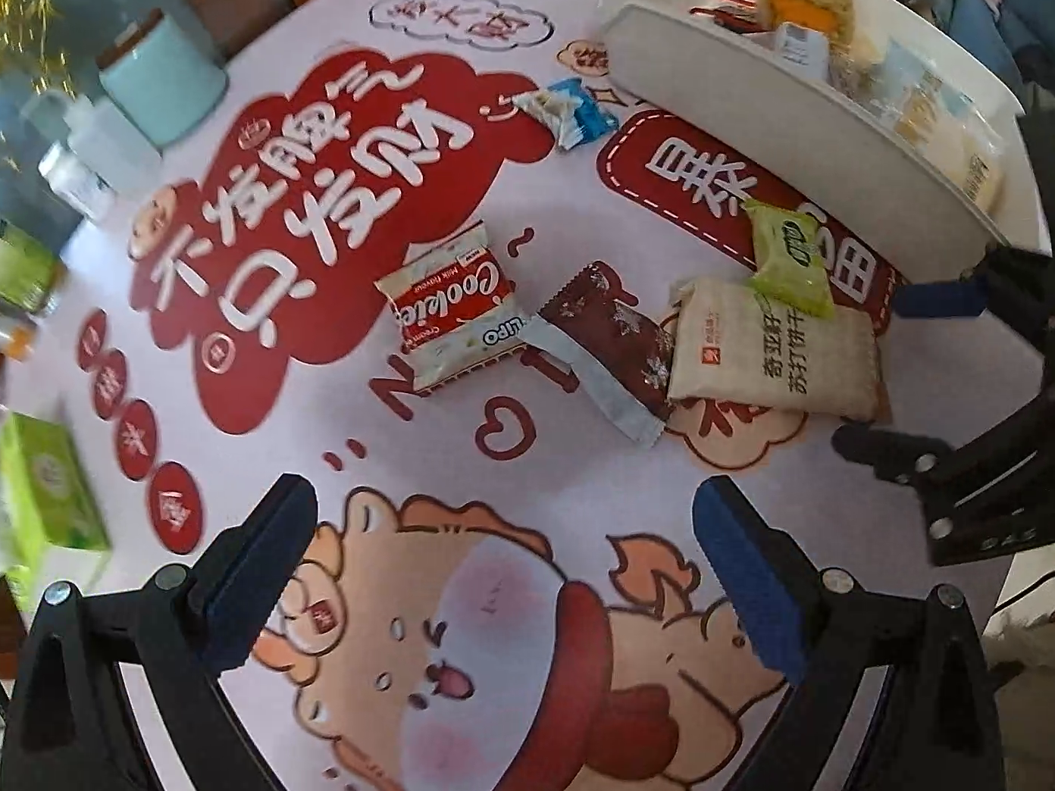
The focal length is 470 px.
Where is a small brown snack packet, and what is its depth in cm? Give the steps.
Location: (618, 351)
Opposite edges: (555, 295), (669, 401)
Size in pixels = sqrt((669 - 555)^2 + (401 - 295)^2) = 156 px
Physical size ≈ 7.5 cm
Depth = focal length * physical size / size in pixels = 470 * 7.5 / 156 = 22.6 cm
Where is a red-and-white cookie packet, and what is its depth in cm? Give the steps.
Location: (454, 303)
Opposite edges: (402, 329), (509, 282)
Size in pixels = sqrt((509 - 402)^2 + (329 - 282)^2) = 117 px
Physical size ≈ 5.8 cm
Depth = focal length * physical size / size in pixels = 470 * 5.8 / 117 = 23.3 cm
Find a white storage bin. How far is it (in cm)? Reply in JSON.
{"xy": [668, 57], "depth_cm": 22.8}
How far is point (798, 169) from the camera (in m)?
0.22
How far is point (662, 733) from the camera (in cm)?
15.5
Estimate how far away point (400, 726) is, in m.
0.17
